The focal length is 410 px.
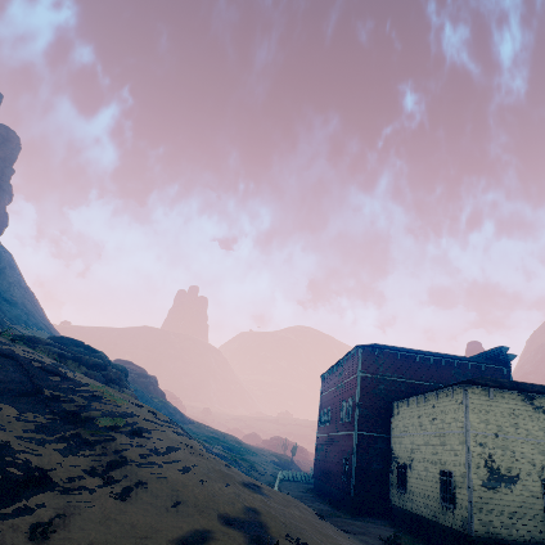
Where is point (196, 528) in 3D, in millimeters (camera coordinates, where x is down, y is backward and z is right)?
(7677, -12490, -2203)

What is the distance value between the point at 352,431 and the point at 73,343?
2598 cm

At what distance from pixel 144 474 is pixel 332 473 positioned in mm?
22228

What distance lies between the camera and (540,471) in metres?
17.2

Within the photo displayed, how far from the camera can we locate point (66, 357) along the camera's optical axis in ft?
102

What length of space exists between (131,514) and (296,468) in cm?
5873

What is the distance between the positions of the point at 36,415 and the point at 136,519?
24.0ft

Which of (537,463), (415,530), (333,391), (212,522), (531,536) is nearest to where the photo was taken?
(212,522)

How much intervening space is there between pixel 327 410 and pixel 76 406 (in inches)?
1024

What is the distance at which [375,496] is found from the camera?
88.0 feet

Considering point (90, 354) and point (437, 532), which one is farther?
point (90, 354)

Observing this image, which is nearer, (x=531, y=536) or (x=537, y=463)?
(x=531, y=536)

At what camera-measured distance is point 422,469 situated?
21.5 metres

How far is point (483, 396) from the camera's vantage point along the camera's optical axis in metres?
18.3

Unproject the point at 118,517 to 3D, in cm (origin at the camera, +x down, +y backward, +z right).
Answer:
(722, -1247, -443)

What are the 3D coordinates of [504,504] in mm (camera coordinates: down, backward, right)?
(9820, -16640, 9856)

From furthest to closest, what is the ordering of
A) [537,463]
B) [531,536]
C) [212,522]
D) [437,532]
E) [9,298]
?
[9,298] > [437,532] > [537,463] > [531,536] > [212,522]

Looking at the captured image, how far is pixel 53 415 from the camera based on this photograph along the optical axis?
17638mm

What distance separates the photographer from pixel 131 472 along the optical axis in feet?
50.3

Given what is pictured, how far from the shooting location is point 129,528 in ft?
39.2

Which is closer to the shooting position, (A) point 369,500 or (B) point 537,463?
(B) point 537,463

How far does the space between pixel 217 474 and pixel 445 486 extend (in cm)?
1073

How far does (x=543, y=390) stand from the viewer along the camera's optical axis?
19.0 meters
